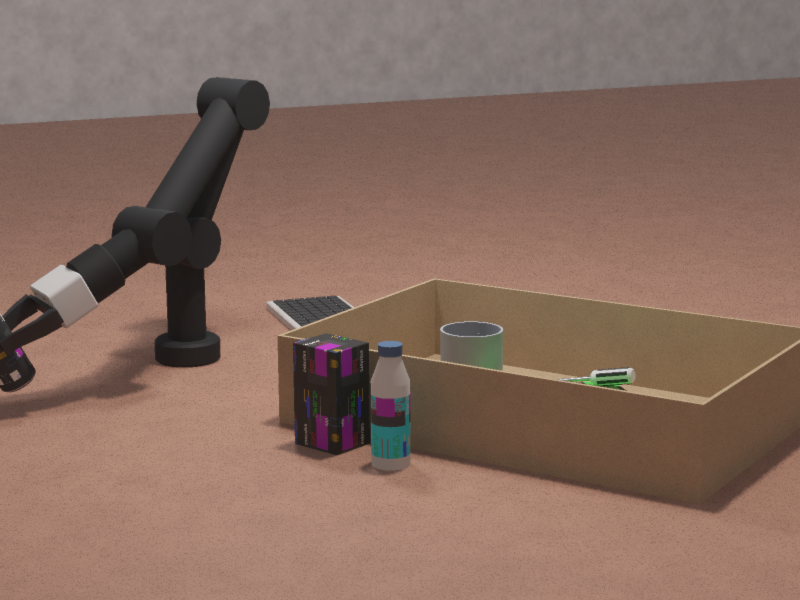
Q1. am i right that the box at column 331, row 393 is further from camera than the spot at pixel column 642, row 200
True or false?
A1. False.

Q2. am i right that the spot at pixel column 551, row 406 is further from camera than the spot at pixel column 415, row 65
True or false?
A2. False.

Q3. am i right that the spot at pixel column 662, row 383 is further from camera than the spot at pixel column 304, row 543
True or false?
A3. True.

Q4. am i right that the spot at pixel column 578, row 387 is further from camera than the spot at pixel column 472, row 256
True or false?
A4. False.

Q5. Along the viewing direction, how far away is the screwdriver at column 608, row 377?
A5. 7.5 feet.

